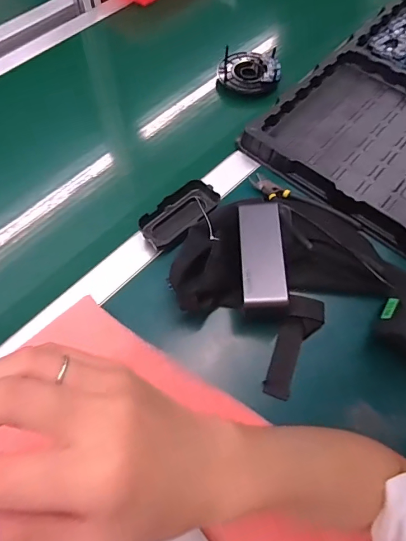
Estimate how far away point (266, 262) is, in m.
0.426
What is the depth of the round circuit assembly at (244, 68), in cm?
66.2
